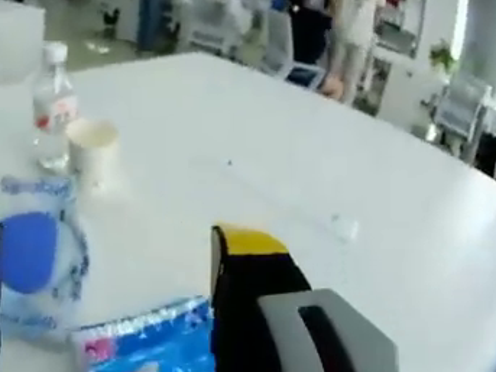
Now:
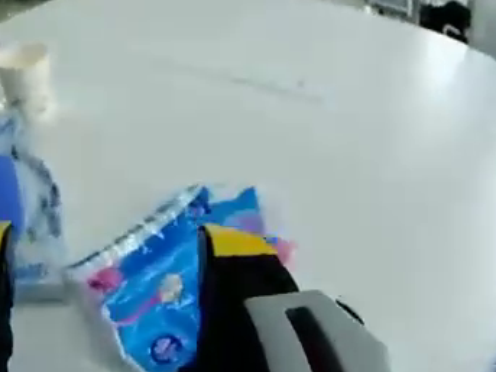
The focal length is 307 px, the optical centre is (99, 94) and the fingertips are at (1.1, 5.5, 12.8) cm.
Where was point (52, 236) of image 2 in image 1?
[71, 299]
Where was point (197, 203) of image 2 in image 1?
[198, 311]
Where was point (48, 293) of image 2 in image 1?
[52, 344]
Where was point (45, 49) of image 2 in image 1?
[115, 133]
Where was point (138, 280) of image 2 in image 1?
[126, 358]
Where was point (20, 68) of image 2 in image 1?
[89, 147]
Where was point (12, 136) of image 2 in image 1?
[64, 201]
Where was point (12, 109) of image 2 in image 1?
[71, 174]
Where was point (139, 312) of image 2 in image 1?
out of view
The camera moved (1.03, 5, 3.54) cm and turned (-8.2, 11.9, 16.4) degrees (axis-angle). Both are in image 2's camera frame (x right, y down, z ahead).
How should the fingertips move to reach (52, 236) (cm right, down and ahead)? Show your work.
In image 1: (71, 299)
Lens distortion: too large to triangulate
Estimated depth ≈ 21.3 cm
Right of the camera ≈ -3.6 cm
Down from the camera ≈ 10.8 cm
Offset = (right, down, depth) - fingertips = (-3.6, 10.8, 21.3) - (1.1, 5.5, 12.8) = (-4.7, 5.3, 8.5) cm
Would the fingertips close on that exact spot? no
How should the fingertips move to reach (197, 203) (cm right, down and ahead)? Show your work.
In image 1: (198, 311)
Lens distortion: too large to triangulate
Estimated depth ≈ 22.3 cm
Right of the camera ≈ 7.7 cm
Down from the camera ≈ 8.6 cm
Offset = (right, down, depth) - fingertips = (7.7, 8.6, 22.3) - (1.1, 5.5, 12.8) = (6.6, 3.1, 9.5) cm
Would the fingertips close on that exact spot? no
